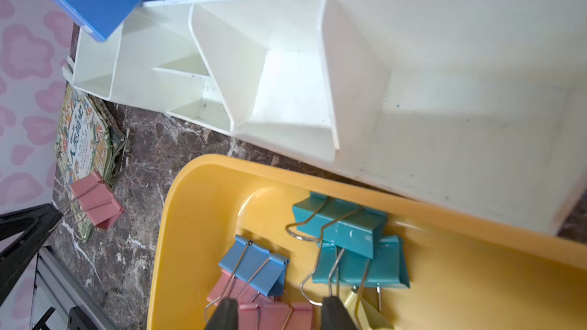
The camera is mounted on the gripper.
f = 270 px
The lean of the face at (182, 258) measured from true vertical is 15°.
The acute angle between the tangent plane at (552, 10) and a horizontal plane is 89°.
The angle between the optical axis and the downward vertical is 32°.
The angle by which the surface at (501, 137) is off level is 3°.
